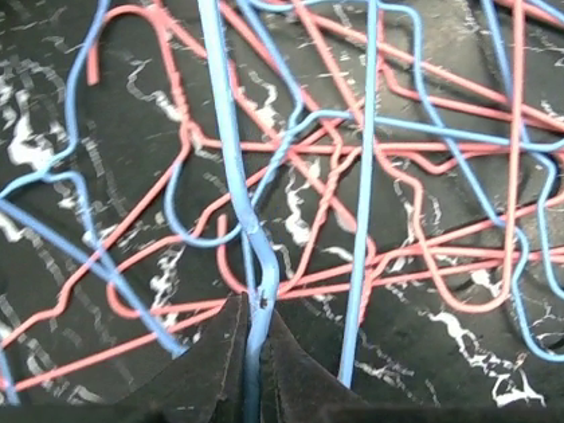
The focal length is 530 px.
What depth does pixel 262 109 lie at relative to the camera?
1.099 ft

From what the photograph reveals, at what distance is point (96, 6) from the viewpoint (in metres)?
0.351

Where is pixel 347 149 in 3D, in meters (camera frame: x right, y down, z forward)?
(0.039, -0.037, 0.322)

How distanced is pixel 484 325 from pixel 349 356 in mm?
82

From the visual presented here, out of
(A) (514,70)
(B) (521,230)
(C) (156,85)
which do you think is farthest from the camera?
(C) (156,85)

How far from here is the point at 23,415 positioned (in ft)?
0.104

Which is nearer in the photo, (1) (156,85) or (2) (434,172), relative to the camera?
(2) (434,172)

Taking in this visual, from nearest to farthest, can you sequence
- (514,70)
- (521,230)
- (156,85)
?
(514,70), (521,230), (156,85)

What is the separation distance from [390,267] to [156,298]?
15.3 centimetres

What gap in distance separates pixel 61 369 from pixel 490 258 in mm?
290

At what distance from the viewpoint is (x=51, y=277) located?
14.04 inches

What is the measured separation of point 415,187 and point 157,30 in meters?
0.191

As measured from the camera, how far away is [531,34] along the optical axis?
31.3cm

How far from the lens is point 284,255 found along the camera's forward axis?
1.091 feet

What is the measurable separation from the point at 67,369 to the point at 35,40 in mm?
227

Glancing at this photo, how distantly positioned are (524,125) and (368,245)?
111mm

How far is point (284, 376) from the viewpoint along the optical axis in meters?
0.089

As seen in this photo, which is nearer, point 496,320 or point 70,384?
point 496,320

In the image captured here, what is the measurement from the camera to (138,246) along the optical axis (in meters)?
0.347

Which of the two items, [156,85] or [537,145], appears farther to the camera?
[156,85]

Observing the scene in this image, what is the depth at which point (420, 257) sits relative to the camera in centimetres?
31.9

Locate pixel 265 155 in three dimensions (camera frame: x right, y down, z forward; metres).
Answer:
(-0.011, -0.035, 0.334)

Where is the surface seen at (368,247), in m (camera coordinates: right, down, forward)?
(0.052, 0.022, 0.322)
